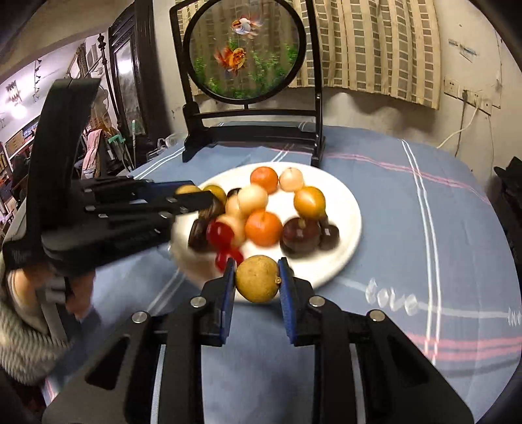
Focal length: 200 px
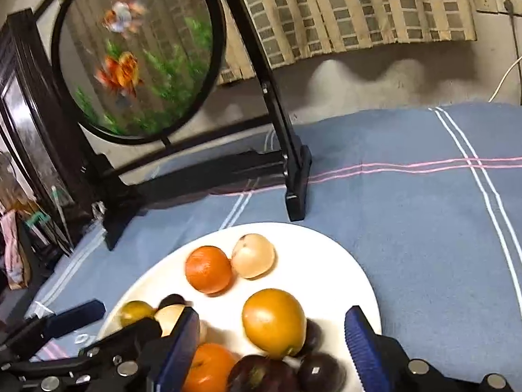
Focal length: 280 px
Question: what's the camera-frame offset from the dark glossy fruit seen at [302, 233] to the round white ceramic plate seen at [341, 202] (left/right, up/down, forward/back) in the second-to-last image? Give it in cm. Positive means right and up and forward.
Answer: [+7, +4, +6]

